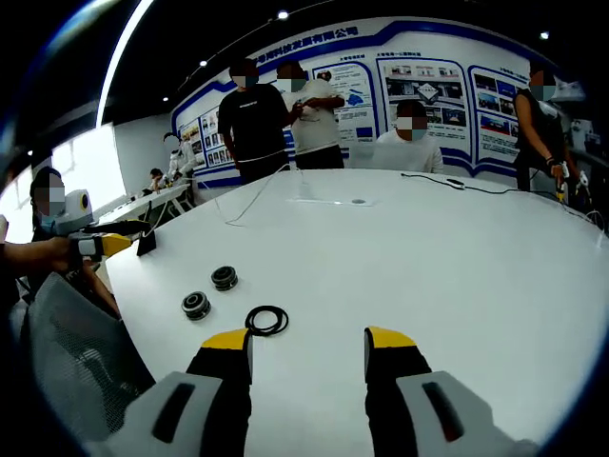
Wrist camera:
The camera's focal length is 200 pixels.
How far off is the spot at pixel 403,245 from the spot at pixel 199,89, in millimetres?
3957 mm.
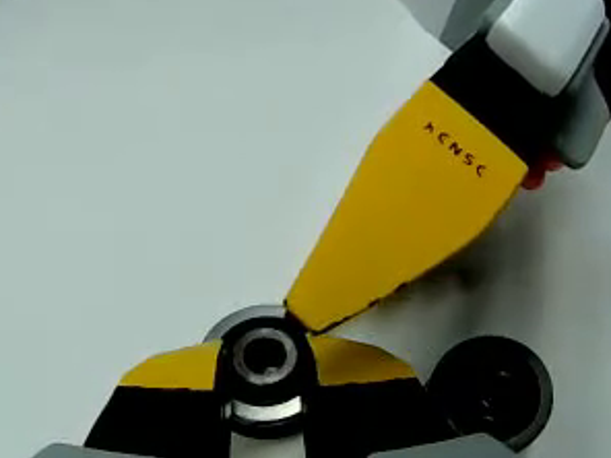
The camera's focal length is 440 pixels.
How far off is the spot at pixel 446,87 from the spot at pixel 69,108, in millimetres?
273 mm.
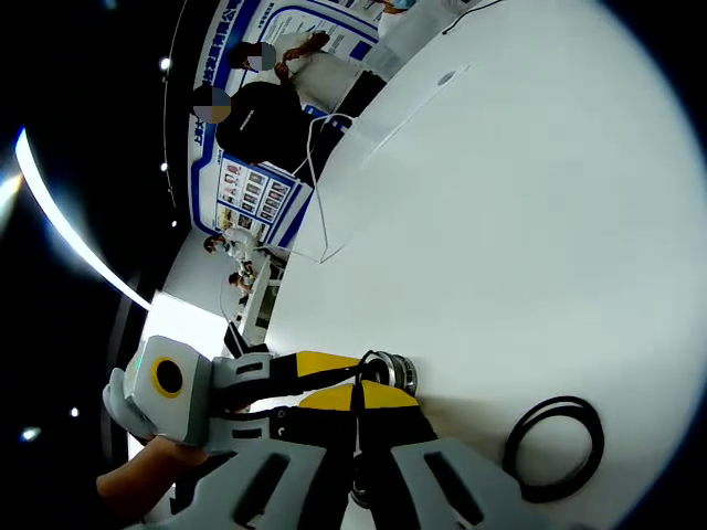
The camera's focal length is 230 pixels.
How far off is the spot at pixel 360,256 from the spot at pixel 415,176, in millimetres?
114 mm.
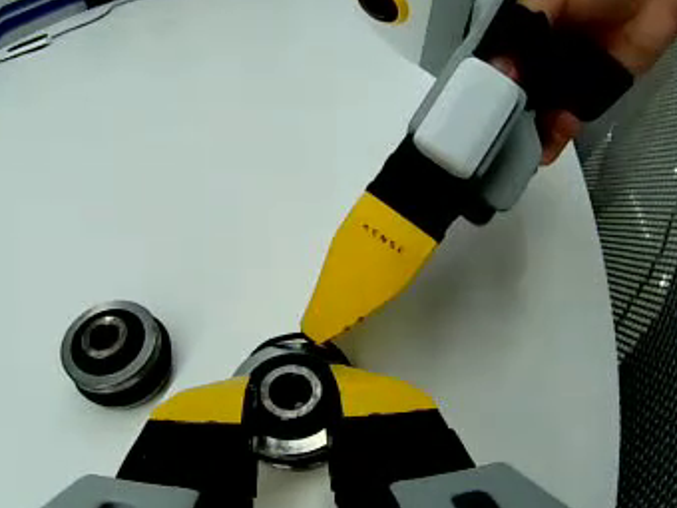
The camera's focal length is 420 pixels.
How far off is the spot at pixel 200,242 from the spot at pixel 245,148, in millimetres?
93 mm.
